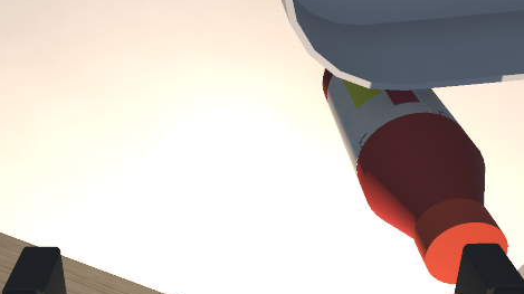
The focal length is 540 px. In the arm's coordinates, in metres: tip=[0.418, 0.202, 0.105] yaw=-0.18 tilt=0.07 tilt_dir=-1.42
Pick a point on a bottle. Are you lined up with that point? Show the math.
Bottle: pixel (416, 169)
Going straight down, the gripper lands at: (234, 32)
Error right in the image ≈ 0.068 m
Error up in the image ≈ -0.015 m
Image right, in the arm's axes = (cos(yaw), sin(yaw)) = (cos(-0.18), sin(-0.18)) = (0.984, -0.179)
Image up, in the arm's axes = (-sin(yaw), cos(yaw)) = (0.179, 0.984)
Move = error right × image right + error up × image up = 0.068 × (0.984, -0.179) + (-0.015) × (0.179, 0.984) = (0.064, -0.027) m
New position = tip + move = (0.418, 0.202) + (0.064, -0.027) = (0.482, 0.175) m
Length of the move = √(0.064² + (-0.027)²) = 0.069 m
Lined up (within 0.02 m)? 0.069 ≥ 0.02, so no
